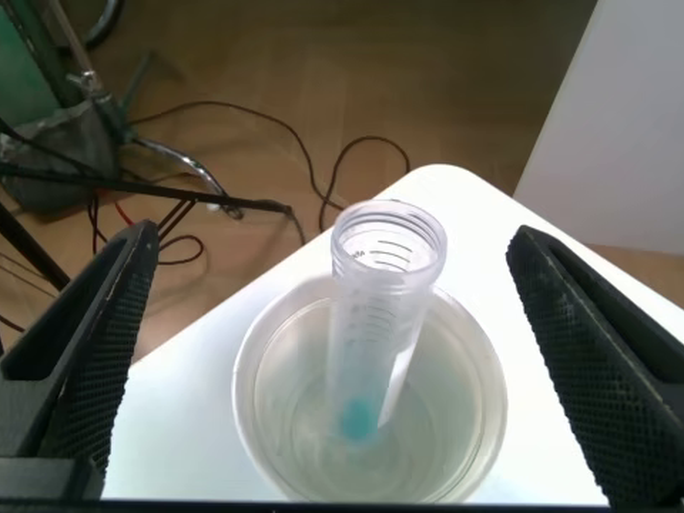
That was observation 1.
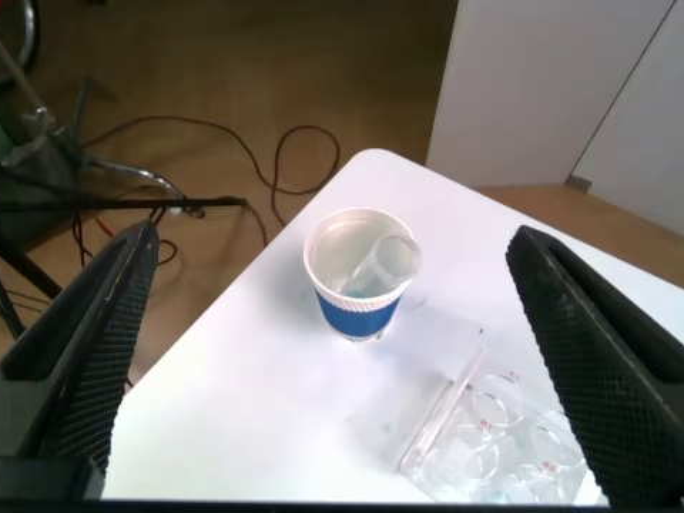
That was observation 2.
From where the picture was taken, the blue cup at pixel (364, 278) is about 336 millimeters away.
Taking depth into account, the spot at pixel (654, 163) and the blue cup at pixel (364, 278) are 1150 millimeters apart.
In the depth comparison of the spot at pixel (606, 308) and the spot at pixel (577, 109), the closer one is the spot at pixel (606, 308).
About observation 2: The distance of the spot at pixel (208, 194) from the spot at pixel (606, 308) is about 1456 millimeters.
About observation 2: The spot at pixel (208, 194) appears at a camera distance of 1453 millimeters.
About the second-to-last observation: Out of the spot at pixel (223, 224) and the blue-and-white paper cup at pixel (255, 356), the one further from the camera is the spot at pixel (223, 224).
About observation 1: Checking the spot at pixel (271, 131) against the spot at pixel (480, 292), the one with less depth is the spot at pixel (480, 292).
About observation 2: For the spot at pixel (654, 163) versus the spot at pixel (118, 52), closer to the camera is the spot at pixel (654, 163).
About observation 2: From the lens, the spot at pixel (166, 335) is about 1178 millimeters away.
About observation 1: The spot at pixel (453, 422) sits 136 millimeters from the camera.
